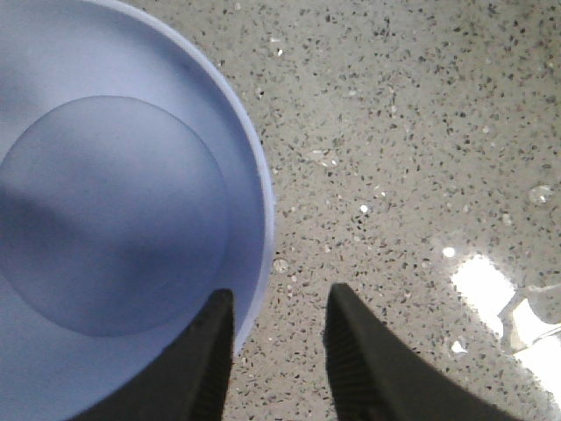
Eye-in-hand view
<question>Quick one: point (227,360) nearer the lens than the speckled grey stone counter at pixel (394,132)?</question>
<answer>yes</answer>
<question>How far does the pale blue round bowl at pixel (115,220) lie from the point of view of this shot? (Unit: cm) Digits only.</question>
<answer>20.3</answer>
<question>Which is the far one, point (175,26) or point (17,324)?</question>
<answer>point (175,26)</answer>
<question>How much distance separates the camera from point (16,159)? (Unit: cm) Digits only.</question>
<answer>20.0</answer>
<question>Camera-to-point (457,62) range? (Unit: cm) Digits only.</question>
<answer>20.8</answer>
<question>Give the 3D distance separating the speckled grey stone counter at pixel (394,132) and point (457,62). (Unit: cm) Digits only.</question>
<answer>4.4</answer>
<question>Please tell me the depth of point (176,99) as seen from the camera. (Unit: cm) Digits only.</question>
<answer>18.3</answer>
